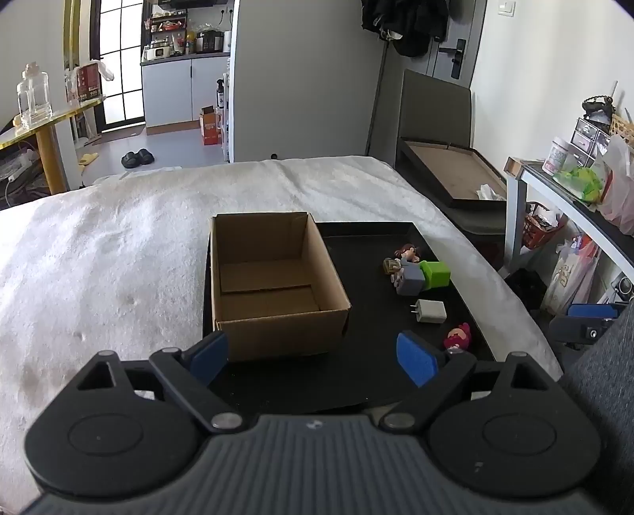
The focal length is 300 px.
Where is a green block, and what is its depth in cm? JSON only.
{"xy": [436, 273], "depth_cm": 46.3}
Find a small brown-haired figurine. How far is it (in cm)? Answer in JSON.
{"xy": [408, 252], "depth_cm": 52.3}
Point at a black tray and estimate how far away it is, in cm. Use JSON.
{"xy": [369, 317], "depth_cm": 43.8}
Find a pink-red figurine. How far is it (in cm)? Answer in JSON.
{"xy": [460, 337], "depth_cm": 38.6}
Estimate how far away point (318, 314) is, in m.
0.309
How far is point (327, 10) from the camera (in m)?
1.208
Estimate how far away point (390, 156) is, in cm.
174.6
